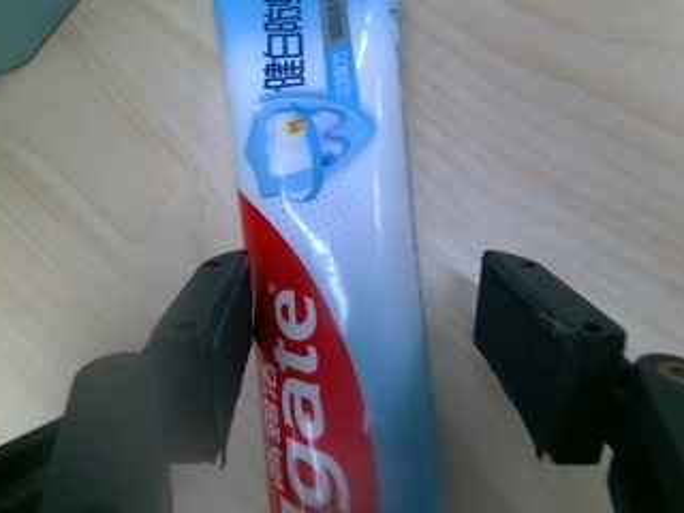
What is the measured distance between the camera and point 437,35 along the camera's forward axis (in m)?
0.133

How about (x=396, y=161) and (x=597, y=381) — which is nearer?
(x=597, y=381)

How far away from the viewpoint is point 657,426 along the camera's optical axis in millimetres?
58

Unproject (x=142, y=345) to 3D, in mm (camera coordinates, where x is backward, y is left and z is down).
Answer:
(-129, 57, 25)

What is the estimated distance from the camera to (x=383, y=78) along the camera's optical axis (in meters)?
0.111

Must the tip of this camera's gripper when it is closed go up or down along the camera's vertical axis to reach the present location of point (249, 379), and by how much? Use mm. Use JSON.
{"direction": "down", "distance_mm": 24}

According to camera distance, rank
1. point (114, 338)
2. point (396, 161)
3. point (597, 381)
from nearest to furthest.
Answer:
point (597, 381) → point (396, 161) → point (114, 338)

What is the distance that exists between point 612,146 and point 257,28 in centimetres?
9.8

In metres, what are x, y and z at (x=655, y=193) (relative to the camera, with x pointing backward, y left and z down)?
(-0.121, -0.080, -0.016)

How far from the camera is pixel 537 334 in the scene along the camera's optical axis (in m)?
0.076

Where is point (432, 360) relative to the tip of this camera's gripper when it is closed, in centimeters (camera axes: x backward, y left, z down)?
(-0.8, -1.9, 1.8)

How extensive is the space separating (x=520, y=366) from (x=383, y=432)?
0.029 meters

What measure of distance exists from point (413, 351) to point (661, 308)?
0.225ft

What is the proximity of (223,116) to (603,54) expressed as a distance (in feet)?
0.352

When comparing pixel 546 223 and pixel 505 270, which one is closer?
pixel 505 270

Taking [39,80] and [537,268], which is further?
[39,80]

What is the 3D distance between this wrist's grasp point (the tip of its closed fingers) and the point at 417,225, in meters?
0.027

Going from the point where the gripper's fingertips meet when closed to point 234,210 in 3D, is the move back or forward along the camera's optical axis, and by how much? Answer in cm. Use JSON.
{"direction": "forward", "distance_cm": 1.9}

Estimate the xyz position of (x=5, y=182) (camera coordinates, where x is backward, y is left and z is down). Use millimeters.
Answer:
(-141, 106, -23)

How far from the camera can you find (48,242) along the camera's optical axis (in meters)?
0.136

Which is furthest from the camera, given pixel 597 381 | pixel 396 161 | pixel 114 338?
pixel 114 338

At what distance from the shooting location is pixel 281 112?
109 millimetres

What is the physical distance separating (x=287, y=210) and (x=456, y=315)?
0.172 feet

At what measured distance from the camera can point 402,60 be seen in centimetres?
13.3

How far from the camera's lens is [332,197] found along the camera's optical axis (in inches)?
3.98

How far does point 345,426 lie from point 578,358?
0.142 feet

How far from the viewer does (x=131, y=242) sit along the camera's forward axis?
0.439ft
